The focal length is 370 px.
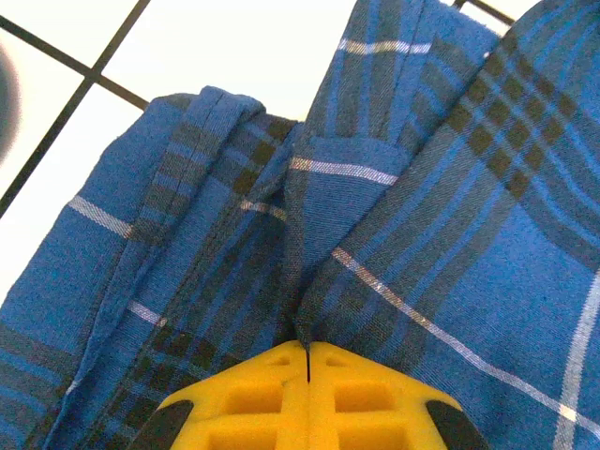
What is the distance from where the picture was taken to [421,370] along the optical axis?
10.5cm

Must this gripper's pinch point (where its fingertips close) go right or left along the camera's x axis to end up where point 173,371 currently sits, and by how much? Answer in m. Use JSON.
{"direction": "left", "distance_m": 0.038}

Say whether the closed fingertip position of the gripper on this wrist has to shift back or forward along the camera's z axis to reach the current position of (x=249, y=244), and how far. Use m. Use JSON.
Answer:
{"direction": "forward", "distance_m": 0.021}

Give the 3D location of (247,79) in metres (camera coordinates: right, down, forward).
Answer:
(-0.018, -0.053, 0.133)

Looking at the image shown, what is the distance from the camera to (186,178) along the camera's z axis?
0.109 m

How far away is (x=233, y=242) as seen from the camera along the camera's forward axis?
0.113 m

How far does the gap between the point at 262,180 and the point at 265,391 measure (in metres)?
0.065

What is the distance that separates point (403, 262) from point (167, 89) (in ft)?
0.328

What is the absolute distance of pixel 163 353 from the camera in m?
0.108

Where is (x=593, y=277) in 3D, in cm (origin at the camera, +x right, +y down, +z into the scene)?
(9.6, 1.6, 11.9)

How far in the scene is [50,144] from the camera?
12.7cm

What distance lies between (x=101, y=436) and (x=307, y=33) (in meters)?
0.147

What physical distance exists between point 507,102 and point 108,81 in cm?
13.8

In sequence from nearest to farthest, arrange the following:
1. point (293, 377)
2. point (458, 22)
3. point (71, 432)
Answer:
point (293, 377) → point (71, 432) → point (458, 22)

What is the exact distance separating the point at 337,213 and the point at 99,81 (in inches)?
3.81

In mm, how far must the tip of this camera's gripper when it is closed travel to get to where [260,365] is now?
19

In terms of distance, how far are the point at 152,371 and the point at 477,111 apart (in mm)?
130

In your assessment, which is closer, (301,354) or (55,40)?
(301,354)

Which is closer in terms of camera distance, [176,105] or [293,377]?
[293,377]

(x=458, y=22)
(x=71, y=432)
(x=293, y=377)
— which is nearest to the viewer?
(x=293, y=377)

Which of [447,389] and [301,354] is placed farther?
[447,389]

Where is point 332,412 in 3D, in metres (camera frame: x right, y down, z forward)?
(0.006, 0.031, 0.061)

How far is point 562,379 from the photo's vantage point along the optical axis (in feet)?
0.360

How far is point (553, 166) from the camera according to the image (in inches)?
4.86

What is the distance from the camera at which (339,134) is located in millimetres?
112

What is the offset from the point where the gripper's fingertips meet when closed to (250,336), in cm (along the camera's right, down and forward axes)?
(-1.5, -0.2, 1.6)

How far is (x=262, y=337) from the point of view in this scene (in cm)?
11.0
